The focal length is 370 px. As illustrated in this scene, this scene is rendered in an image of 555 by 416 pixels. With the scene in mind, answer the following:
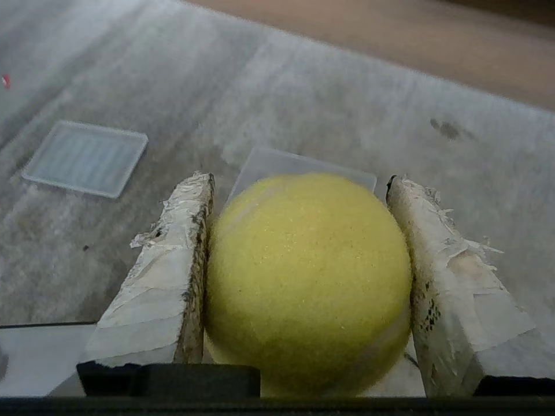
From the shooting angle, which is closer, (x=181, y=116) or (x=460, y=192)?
(x=460, y=192)

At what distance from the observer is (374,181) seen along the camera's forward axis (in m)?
0.72

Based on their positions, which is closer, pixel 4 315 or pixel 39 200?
pixel 4 315

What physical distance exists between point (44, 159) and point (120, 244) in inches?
13.36

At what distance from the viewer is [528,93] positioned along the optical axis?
2.995ft

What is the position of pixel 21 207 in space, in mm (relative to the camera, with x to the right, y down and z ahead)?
(-602, 0, 846)

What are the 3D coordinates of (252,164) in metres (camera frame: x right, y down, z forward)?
(-0.058, -0.099, 0.851)

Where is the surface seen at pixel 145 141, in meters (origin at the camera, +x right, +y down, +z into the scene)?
(-0.328, -0.164, 0.906)

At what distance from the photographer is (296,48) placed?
1.04 m

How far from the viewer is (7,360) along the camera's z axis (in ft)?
1.45

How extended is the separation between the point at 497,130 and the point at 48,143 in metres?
1.10

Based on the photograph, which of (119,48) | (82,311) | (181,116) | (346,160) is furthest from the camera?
(119,48)

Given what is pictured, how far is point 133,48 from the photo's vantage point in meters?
1.09

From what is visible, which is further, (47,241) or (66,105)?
(66,105)

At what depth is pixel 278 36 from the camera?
1.07 metres

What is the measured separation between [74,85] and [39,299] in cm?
61.9

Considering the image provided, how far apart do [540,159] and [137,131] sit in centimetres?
94.6

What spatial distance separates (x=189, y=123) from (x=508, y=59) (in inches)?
33.40

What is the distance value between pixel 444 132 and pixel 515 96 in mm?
223

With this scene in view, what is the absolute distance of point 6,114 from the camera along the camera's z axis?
1.00 meters

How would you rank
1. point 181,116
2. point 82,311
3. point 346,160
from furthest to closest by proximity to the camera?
1. point 181,116
2. point 346,160
3. point 82,311

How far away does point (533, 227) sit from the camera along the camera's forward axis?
0.75 metres

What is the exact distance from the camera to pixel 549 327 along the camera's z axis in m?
0.66
